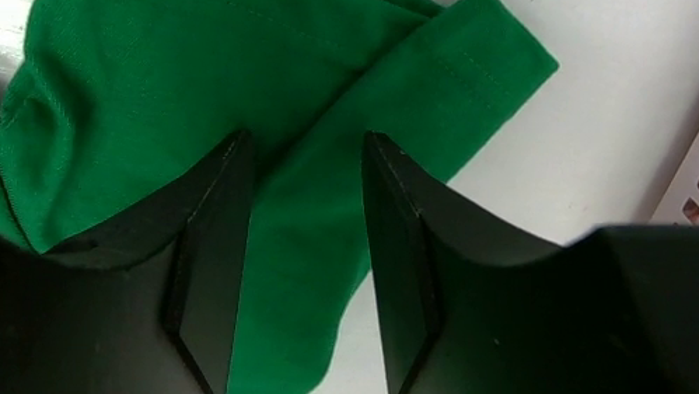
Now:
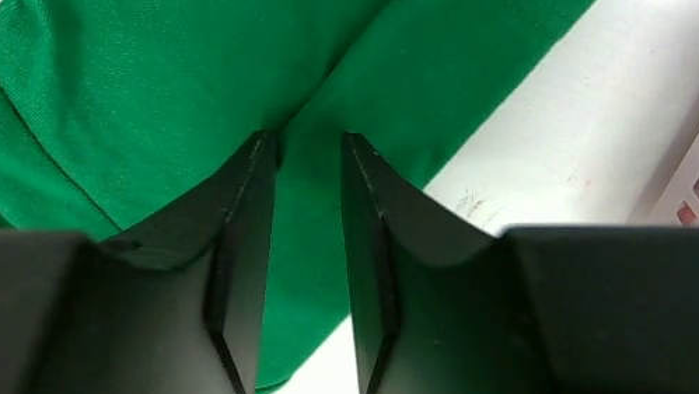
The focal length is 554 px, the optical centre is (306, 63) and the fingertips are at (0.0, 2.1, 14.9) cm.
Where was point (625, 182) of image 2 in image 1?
[617, 207]
